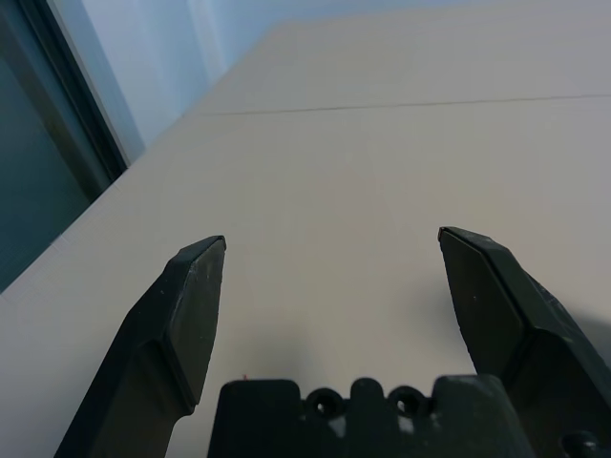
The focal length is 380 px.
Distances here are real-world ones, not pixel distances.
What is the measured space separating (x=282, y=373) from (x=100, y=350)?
4.97 inches

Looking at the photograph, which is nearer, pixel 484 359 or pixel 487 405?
pixel 487 405

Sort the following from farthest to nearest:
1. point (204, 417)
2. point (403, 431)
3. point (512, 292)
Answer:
point (204, 417), point (512, 292), point (403, 431)

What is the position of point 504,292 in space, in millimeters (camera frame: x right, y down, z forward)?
(45, 14, 85)

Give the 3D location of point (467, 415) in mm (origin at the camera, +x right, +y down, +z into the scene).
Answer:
(26, 30, 61)

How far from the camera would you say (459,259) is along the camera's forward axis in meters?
0.11

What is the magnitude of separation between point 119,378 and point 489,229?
0.26m

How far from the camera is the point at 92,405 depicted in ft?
0.22

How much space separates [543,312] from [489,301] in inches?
0.58

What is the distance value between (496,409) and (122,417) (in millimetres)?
65

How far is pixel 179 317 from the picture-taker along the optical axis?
8.6 cm

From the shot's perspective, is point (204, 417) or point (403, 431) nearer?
point (403, 431)

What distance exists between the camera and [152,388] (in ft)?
0.26

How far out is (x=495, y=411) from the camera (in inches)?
2.39

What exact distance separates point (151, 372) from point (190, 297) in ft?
0.07

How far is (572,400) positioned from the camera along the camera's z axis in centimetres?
6.8

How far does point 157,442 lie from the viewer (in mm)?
80

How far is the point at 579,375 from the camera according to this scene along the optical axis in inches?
2.63

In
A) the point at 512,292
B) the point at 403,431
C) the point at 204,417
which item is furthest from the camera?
the point at 204,417

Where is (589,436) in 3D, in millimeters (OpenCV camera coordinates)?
(47, 34, 63)

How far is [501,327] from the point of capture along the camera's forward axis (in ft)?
0.28

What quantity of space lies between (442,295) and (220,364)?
0.14m

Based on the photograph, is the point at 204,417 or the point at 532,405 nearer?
the point at 532,405
